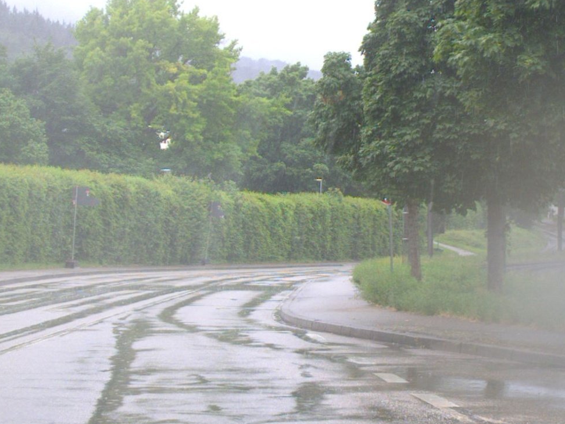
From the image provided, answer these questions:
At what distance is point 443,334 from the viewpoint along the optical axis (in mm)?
28489

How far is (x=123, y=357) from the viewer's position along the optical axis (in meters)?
23.5

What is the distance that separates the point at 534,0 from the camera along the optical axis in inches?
1042

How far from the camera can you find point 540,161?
121ft

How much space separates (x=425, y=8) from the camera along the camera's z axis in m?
37.6

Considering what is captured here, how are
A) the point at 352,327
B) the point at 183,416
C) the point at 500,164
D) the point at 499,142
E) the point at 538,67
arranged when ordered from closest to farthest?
the point at 183,416, the point at 538,67, the point at 352,327, the point at 499,142, the point at 500,164

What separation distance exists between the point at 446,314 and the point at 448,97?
207 inches

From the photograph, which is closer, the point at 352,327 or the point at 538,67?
the point at 538,67

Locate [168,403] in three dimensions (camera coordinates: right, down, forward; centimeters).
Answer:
(-98, 166, 1725)

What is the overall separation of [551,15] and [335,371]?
23.5 feet

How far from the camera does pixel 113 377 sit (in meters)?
20.4

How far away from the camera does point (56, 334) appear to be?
28.5 m

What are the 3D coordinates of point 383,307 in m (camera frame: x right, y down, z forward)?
(1.88, 1.76, 36.87)

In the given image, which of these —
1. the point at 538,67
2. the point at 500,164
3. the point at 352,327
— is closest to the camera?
the point at 538,67

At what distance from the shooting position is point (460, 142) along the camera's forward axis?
37086mm

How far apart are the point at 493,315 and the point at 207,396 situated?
14051 millimetres

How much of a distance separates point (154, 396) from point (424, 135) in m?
19.5

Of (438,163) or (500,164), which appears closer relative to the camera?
(438,163)

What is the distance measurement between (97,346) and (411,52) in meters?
13.5

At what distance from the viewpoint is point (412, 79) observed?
123ft

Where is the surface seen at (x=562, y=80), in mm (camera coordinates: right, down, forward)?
(3908, -1823, 27884)

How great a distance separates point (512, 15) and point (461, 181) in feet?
35.9

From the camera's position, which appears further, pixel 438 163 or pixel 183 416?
pixel 438 163
